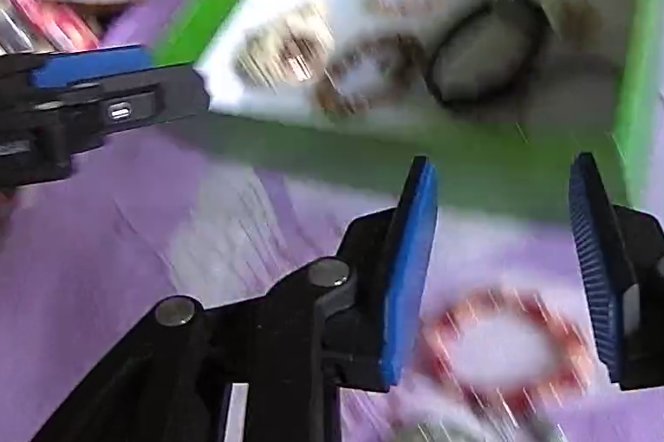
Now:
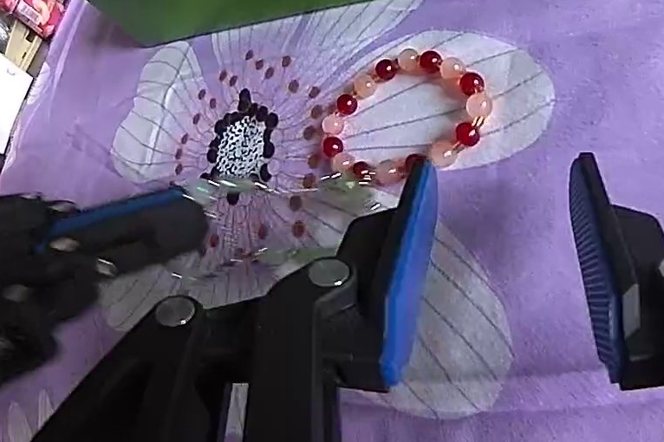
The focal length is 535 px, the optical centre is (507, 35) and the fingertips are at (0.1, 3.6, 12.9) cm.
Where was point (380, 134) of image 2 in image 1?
[484, 361]
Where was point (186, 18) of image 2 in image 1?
[256, 148]
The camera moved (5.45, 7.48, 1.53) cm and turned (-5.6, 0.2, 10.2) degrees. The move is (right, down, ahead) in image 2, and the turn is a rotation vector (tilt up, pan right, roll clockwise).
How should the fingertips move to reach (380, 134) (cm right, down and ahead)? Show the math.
Match in image 1: (484, 361)
Lens distortion: too large to triangulate
Estimated depth ≈ 17.9 cm
Right of the camera ≈ -4.4 cm
Down from the camera ≈ 3.4 cm
From the fingertips = (right, down, depth) - fingertips = (-4.4, 3.4, 17.9) - (0.1, 3.6, 12.9) = (-4.5, -0.2, 5.0) cm
Is that point where the fingertips would close? no
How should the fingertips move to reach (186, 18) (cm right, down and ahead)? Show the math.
Match in image 1: (256, 148)
Lens distortion: too large to triangulate
Estimated depth ≈ 25.3 cm
Right of the camera ≈ -17.4 cm
Down from the camera ≈ -0.9 cm
From the fingertips = (right, down, depth) - fingertips = (-17.4, -0.9, 25.3) - (0.1, 3.6, 12.9) = (-17.5, -4.5, 12.4) cm
Is that point where the fingertips would close? no
